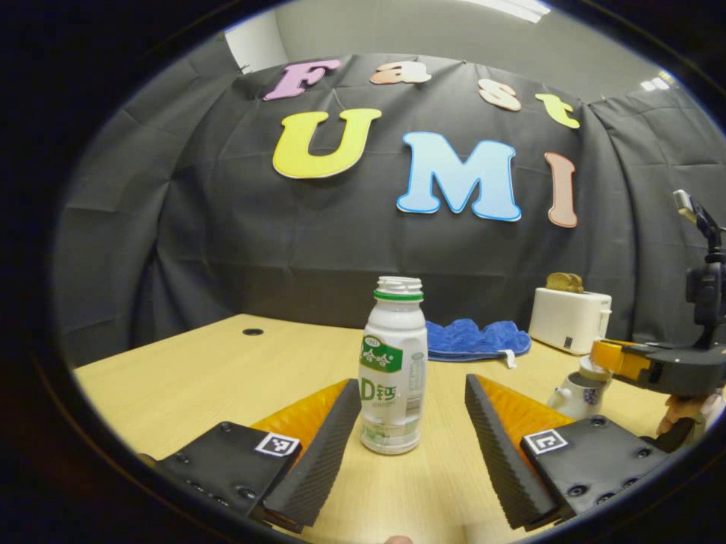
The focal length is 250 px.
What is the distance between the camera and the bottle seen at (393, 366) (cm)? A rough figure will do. The distance between the lens and the bottle seen at (393, 366) is 18 cm.
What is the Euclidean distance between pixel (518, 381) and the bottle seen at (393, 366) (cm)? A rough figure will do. A string stretched from pixel (518, 381) to the bottle seen at (393, 366) would measure 32 cm.
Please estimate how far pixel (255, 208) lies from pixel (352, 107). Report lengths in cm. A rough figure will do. The segment joining pixel (255, 208) and pixel (352, 107) has a length of 53 cm.
